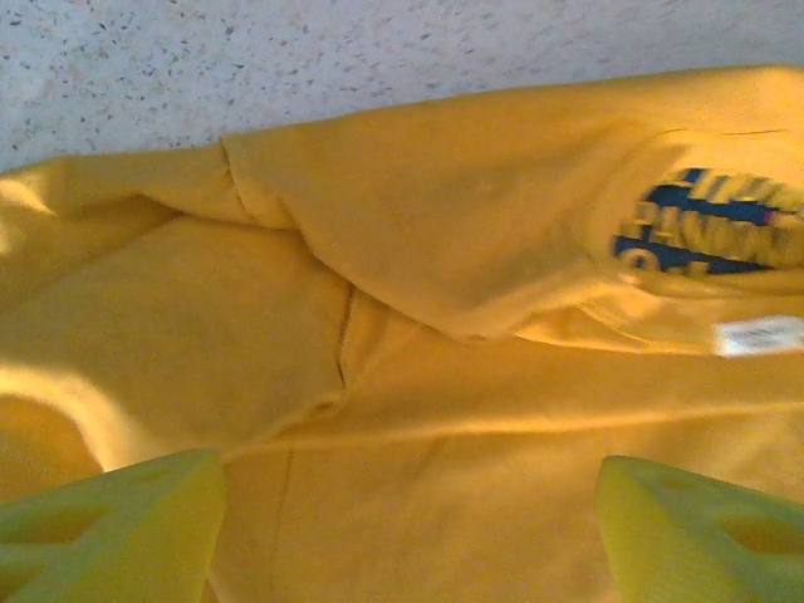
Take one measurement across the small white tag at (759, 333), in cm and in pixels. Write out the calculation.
True size: about 1.8 cm
Edges: (758, 319), (762, 353)
Size in the image = sqrt((762 - 758)^2 + (353 - 319)^2) = 34 px
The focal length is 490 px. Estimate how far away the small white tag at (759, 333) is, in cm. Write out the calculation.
Distance from the camera = focal length * true size / size in the image = 490 * 1.8 / 34 = 25.9 cm
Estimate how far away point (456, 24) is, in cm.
24.4
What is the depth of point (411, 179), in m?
0.207
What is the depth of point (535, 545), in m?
0.232
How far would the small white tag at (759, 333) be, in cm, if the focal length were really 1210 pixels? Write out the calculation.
Distance from the camera = focal length * true size / size in the image = 1210 * 1.8 / 34 = 64.1 cm
